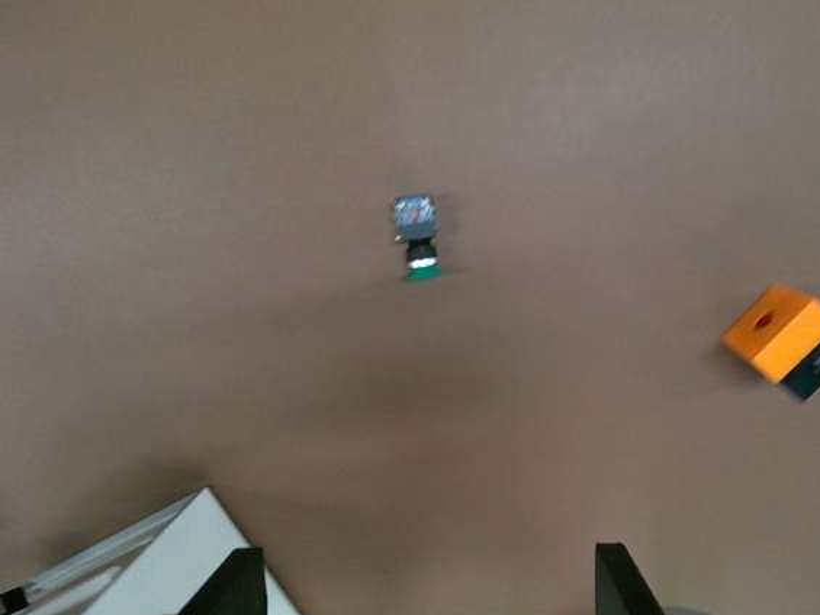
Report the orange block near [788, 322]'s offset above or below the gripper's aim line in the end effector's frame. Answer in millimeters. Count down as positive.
-46
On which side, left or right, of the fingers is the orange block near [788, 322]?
right
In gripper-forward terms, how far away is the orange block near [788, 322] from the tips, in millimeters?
323
